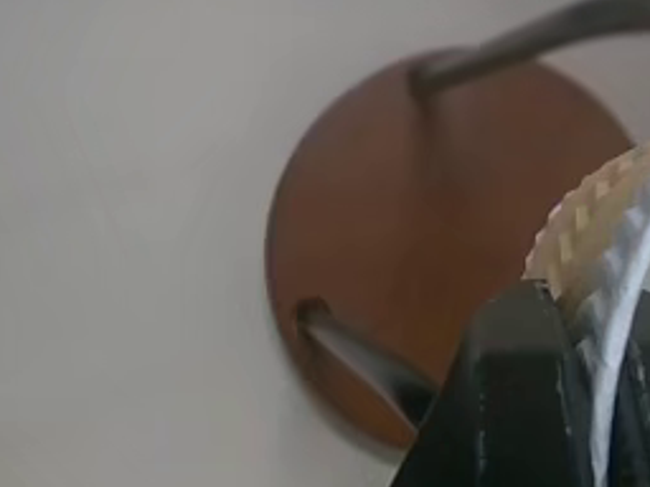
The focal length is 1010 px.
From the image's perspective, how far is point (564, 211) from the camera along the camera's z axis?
0.107 metres

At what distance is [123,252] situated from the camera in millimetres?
248

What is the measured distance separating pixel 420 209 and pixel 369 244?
0.052 ft

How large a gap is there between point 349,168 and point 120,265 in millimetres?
59

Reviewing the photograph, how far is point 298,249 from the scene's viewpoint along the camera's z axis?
249 millimetres

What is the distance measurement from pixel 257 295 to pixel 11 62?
80 mm

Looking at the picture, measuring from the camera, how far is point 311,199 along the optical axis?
0.249m

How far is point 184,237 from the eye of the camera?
0.819ft

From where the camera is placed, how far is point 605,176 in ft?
0.297

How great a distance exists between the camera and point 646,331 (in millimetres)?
71

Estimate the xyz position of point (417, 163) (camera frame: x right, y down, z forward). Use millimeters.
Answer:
(24, -20, 252)

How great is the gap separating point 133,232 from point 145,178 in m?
0.013

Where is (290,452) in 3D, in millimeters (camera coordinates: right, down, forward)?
(-8, 52, 255)

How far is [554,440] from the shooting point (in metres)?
0.065

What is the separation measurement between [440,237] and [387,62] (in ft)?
0.153

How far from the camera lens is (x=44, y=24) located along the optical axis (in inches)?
9.71

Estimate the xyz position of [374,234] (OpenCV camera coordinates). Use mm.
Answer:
(13, -2, 251)
